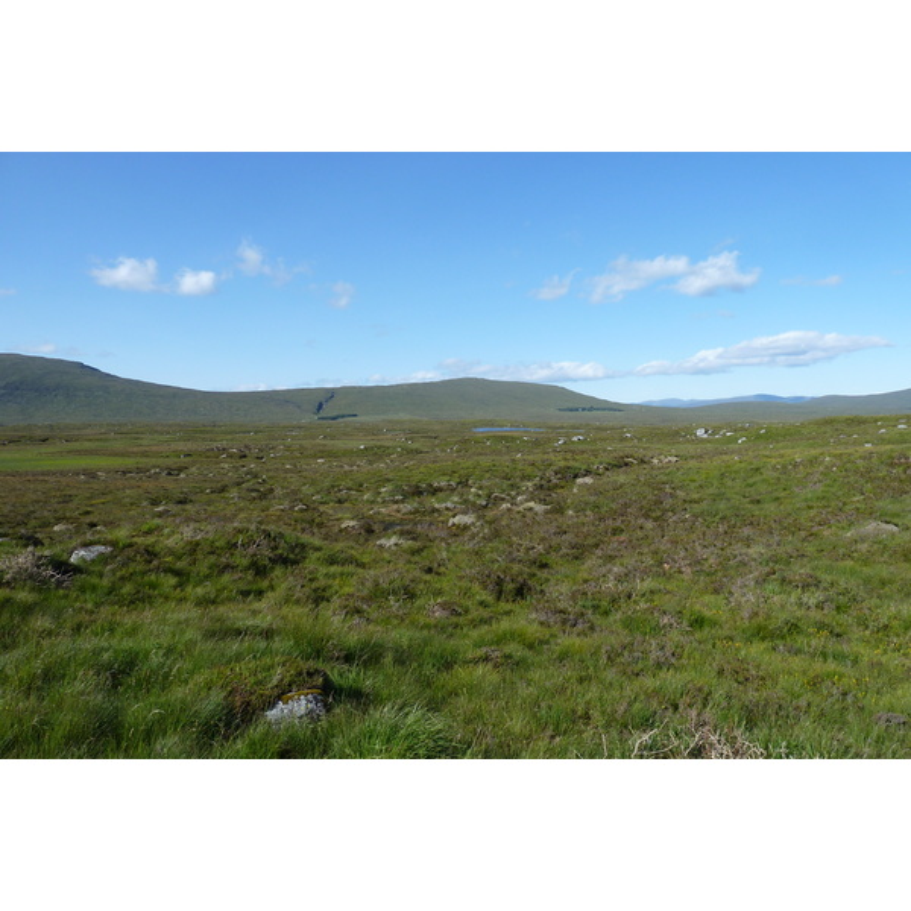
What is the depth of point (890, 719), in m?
5.039
